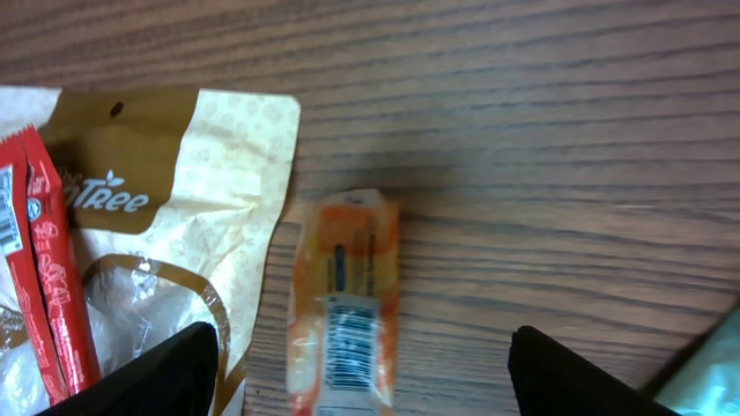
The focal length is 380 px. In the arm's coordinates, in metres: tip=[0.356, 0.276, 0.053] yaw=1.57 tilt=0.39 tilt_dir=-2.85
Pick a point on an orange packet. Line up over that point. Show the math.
Orange packet: at (342, 313)
Spot straight below the gripper: (369, 331)
Offset right in the image ≈ -0.008 m
Offset up in the image ≈ 0.005 m
Image right, in the arm's axes = (cos(yaw), sin(yaw)) = (cos(1.57), sin(1.57)) = (0.001, 1.000)
Image up, in the arm's axes = (-sin(yaw), cos(yaw)) = (-1.000, 0.001)
Move = offset right × image right + offset up × image up = -0.008 × (0.001, 1.000) + 0.005 × (-1.000, 0.001) = (-0.005, -0.008) m
New position = tip + move = (0.356, 0.276) + (-0.005, -0.008) = (0.351, 0.268) m
Distance to move = √((-0.005)² + (-0.008)²) = 0.009 m
Lined up before moving (within 0.02 m)? 0.009 < 0.02, so yes
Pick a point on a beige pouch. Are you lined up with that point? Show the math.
Beige pouch: at (174, 156)
Spot straight below the gripper: (369, 331)
Offset right in the image ≈ -0.082 m
Offset up in the image ≈ 0.052 m
Image right, in the arm's axes = (cos(yaw), sin(yaw)) = (cos(1.57), sin(1.57)) = (0.001, 1.000)
Image up, in the arm's axes = (-sin(yaw), cos(yaw)) = (-1.000, 0.001)
Move = offset right × image right + offset up × image up = -0.082 × (0.001, 1.000) + 0.052 × (-1.000, 0.001) = (-0.052, -0.082) m
New position = tip + move = (0.356, 0.276) + (-0.052, -0.082) = (0.304, 0.194) m
Distance to move = √((-0.052)² + (-0.082)²) = 0.097 m
Lined up (within 0.02 m)? 0.097 ≥ 0.02, so no
